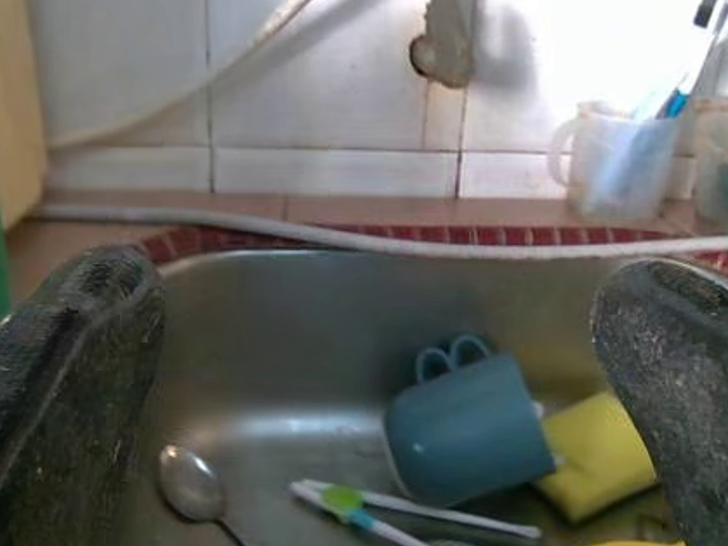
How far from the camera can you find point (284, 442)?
0.498m

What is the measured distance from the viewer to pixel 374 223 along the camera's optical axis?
49.4 cm

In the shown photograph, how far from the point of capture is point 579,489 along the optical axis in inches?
18.15

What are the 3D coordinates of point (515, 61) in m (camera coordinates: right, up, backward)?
(0.112, 0.157, -0.515)

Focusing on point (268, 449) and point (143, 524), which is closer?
point (143, 524)

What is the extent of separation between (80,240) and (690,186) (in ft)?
1.366

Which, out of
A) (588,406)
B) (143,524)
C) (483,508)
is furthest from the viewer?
(588,406)

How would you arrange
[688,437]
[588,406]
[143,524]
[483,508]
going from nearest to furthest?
[688,437] < [143,524] < [483,508] < [588,406]

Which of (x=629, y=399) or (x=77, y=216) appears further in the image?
(x=77, y=216)

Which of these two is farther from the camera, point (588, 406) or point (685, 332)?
point (588, 406)

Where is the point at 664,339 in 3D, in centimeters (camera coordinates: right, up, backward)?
(3.7, -0.8, -8.8)

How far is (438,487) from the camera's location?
1.426ft

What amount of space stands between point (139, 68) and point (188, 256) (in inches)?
5.93

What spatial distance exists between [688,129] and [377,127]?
217mm

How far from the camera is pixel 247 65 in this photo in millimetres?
498

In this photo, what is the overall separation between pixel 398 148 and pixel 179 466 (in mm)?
276

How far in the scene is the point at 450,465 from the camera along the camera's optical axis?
1.412 feet

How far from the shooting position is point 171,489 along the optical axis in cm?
44.2

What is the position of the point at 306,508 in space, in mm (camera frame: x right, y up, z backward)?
(-38, -152, -463)

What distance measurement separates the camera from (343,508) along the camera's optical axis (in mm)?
451

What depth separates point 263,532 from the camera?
1.462 feet

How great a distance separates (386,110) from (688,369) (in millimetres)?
459

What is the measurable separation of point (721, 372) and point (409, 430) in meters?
0.373
